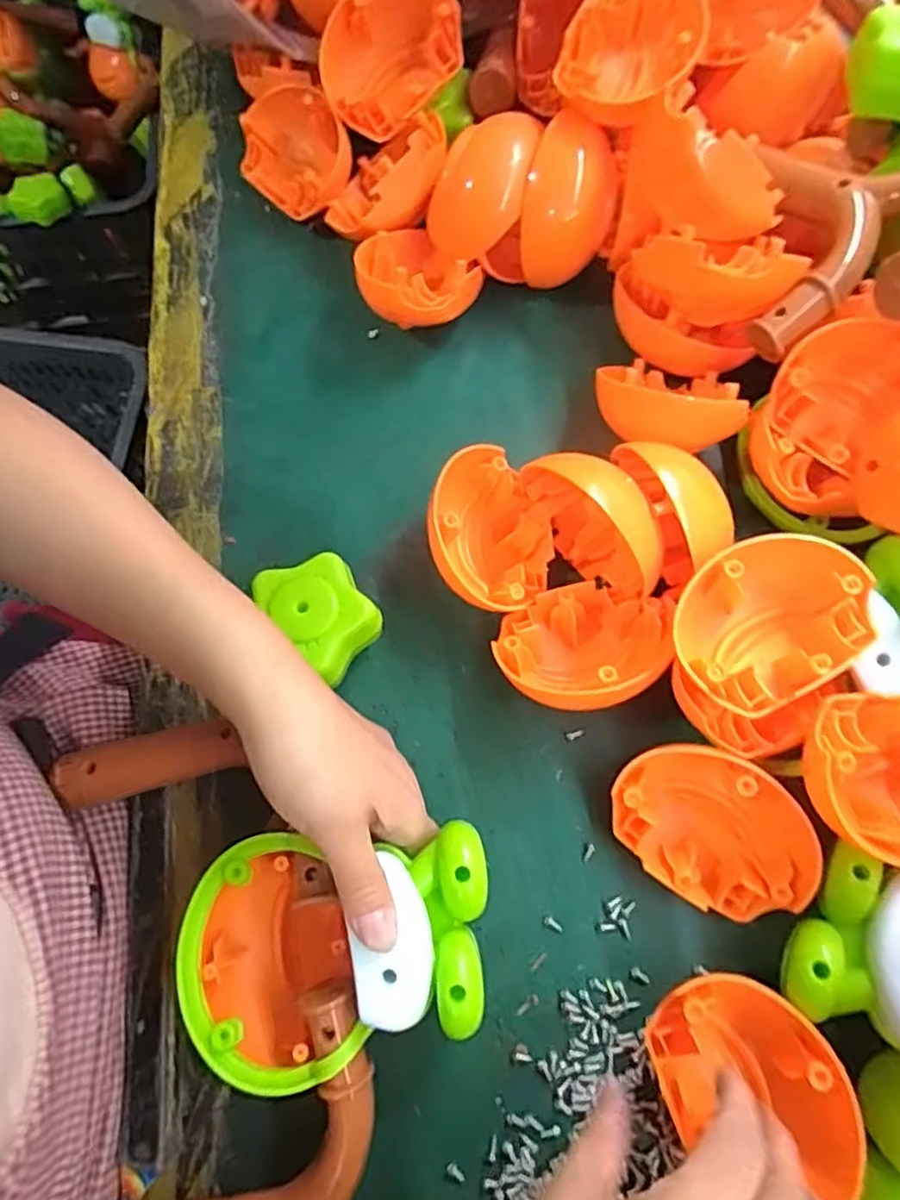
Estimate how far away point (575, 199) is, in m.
0.39
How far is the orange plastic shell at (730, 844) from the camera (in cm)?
31.3
